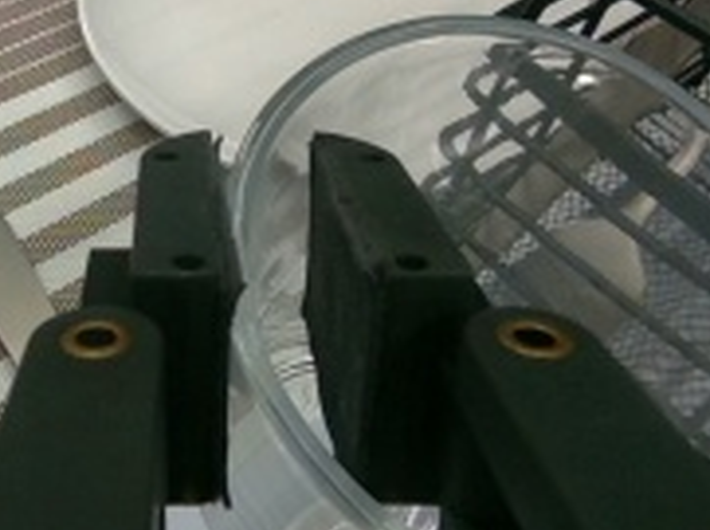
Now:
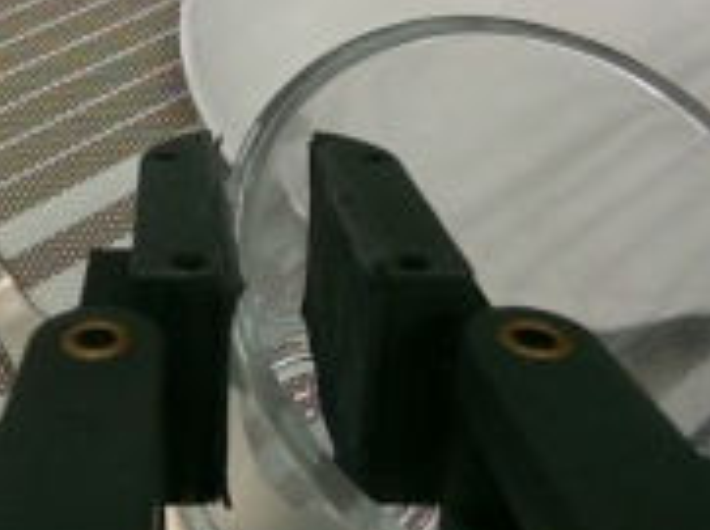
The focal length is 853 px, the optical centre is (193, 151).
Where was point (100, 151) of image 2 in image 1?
[9, 85]
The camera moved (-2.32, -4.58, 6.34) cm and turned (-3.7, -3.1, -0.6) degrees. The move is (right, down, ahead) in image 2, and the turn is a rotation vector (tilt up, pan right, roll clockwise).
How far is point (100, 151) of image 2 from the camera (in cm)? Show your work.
Match in image 1: (9, 85)
Lens distortion: small
Without the rotation = (9, 85) rotated by (3.7, 3.1, 0.6) degrees = (57, 28)
Shift in y = 28 − 151 = -123 px
Pixels from centre = 28 − 151 = -123 px
Depth = (focal length × move down − pixels from centre × move ahead) / shift = (853 × (-4.58) − (-123) × 6.34) / (-123) = (-3906.74 − (-779.82)) / (-123) = -3126.92 / (-123) = 25.4 cm
